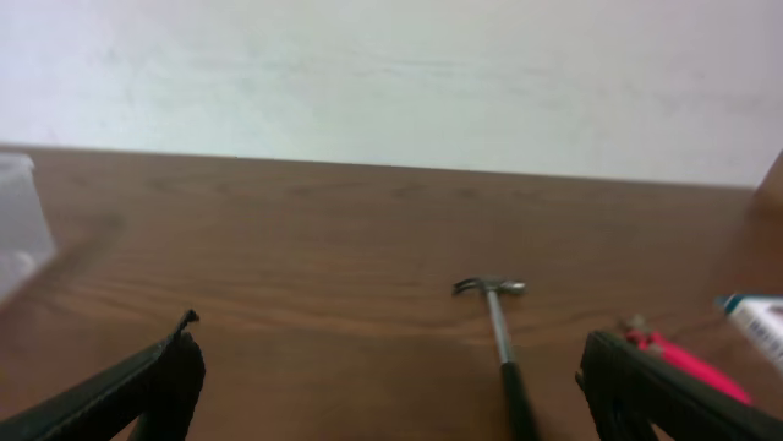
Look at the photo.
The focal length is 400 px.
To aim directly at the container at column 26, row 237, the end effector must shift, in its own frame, down.
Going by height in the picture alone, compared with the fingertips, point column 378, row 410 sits lower.
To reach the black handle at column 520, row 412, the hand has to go right.
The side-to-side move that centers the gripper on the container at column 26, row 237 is 33 cm left.
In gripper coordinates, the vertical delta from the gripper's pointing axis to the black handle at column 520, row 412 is 15 cm down.
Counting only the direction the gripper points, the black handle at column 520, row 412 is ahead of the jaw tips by 11 cm.
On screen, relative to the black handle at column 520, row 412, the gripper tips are higher.
